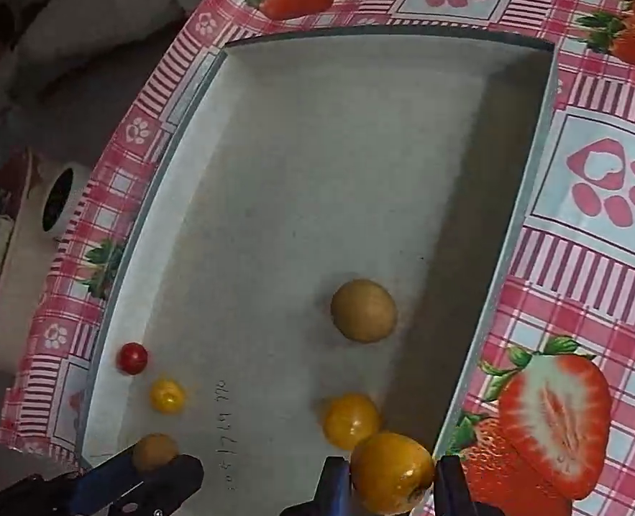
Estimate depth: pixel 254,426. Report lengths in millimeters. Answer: Roughly 212 millimeters
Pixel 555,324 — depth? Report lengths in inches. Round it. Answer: Roughly 6 inches
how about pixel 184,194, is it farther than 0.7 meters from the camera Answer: No
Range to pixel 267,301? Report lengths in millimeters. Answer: Roughly 231 millimeters
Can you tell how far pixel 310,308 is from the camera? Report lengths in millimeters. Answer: Roughly 216 millimeters
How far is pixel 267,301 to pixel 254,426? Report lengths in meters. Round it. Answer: Roughly 0.06 meters
